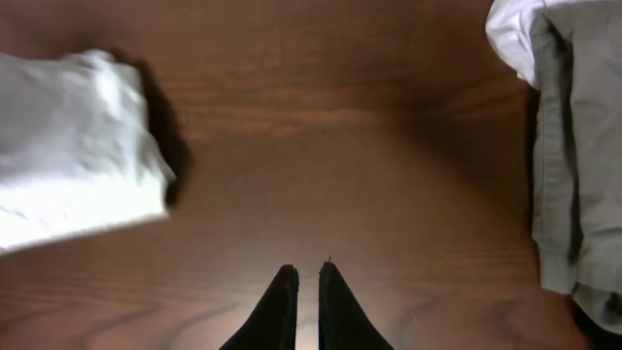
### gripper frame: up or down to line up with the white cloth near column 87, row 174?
Down

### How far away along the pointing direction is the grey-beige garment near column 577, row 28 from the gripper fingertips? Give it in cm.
22.3 cm

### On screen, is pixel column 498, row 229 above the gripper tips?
Yes

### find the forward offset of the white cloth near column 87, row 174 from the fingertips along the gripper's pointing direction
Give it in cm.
18.6 cm

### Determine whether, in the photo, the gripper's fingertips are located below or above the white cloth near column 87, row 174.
Below

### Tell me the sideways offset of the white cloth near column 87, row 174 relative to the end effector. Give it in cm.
Left by 20.2 cm

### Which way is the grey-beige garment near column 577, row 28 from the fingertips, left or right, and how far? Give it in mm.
Right by 228 mm

